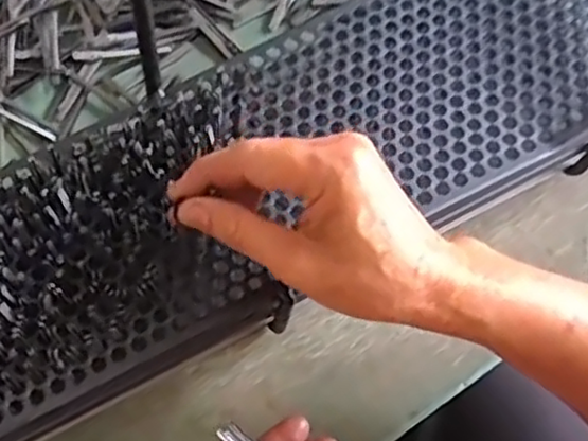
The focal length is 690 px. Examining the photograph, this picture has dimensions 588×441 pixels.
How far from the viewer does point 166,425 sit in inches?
15.40

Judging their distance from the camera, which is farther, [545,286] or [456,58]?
[456,58]

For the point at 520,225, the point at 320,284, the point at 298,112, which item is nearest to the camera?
the point at 320,284

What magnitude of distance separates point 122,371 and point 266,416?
0.353ft

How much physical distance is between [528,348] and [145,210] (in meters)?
0.196

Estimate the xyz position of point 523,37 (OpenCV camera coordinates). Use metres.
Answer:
(0.133, -0.105, 0.461)

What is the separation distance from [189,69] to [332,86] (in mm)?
123

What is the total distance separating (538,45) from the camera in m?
0.459

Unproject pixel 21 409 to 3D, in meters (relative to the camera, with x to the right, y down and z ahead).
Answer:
(-0.137, 0.095, 0.325)

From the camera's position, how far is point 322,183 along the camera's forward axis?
0.293m

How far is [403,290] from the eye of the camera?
1.015ft

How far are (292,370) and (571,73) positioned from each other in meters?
0.238

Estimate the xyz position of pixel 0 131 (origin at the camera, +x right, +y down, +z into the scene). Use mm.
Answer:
(-202, -61, 468)

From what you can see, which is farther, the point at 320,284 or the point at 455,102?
the point at 455,102

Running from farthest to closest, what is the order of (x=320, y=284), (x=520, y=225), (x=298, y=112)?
(x=520, y=225)
(x=298, y=112)
(x=320, y=284)

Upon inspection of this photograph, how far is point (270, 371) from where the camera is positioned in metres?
0.417

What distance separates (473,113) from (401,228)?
153mm

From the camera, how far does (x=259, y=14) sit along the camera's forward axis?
52.7cm

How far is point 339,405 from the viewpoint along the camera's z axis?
415 millimetres

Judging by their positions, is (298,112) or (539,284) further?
(298,112)

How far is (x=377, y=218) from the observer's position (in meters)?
0.302

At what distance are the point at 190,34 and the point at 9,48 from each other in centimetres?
12.7

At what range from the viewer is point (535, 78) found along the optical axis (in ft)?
1.465
